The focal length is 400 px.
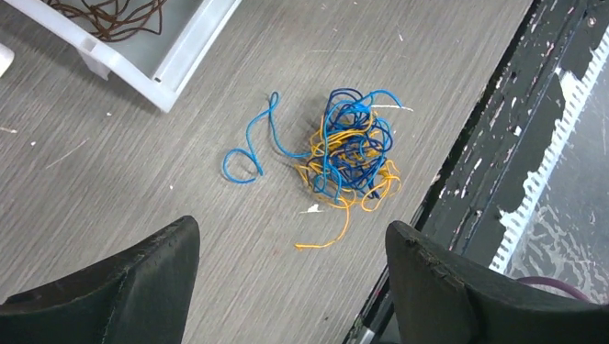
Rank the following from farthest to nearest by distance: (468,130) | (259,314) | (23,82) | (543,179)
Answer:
(543,179) > (468,130) > (259,314) > (23,82)

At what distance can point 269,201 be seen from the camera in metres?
0.352

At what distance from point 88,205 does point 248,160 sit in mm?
130

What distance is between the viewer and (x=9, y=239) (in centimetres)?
28.0

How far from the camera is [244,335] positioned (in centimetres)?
34.7

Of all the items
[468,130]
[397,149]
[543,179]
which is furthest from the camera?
[543,179]

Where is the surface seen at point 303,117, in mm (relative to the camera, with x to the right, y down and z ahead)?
(-1, -49, 362)

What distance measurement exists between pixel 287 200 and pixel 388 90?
149 millimetres

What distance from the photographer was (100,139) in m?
0.301

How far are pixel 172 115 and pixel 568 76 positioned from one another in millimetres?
461

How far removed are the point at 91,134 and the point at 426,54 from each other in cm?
32.1

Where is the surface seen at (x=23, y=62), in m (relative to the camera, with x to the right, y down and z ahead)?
(-0.202, -0.079, 0.281)

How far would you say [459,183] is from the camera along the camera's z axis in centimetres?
43.0

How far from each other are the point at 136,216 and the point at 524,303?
0.974 ft

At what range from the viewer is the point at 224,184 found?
1.106 feet

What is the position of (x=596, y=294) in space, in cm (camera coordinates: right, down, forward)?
(37.9, 16.0, 51.4)

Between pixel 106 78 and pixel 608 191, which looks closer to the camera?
pixel 106 78

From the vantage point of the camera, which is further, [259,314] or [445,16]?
[445,16]

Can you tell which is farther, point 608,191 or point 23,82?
point 608,191

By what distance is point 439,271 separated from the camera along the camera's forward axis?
0.093 meters

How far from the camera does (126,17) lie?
0.300 metres

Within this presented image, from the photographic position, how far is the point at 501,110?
0.449 m

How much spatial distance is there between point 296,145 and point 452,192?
0.185 m
